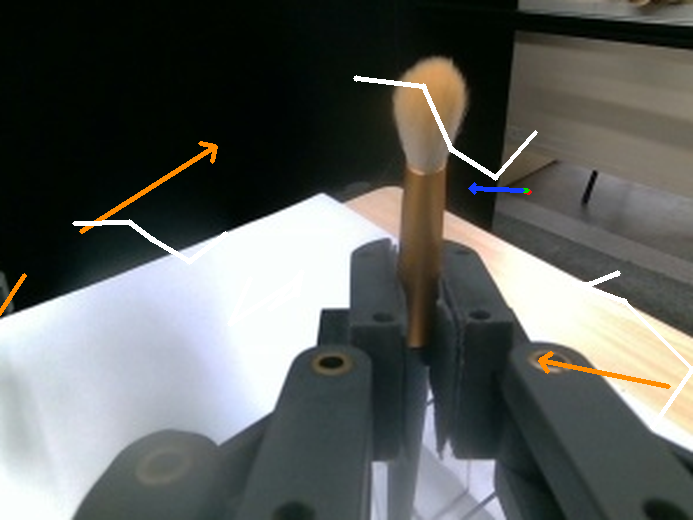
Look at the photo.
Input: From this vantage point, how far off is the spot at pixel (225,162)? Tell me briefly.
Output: Looks like 1.01 metres.
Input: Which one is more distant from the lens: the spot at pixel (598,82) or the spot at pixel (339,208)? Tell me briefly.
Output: The spot at pixel (598,82), I'd say.
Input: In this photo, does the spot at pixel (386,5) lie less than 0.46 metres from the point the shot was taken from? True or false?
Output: false
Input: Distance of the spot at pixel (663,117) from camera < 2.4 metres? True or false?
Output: true
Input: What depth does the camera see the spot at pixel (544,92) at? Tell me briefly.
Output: Looks like 1.47 metres.
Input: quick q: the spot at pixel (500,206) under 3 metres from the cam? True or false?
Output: true
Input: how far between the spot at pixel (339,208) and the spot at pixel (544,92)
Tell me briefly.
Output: Estimated: 1.16 metres.
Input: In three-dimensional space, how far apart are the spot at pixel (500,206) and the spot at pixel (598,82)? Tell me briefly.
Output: 0.60 metres
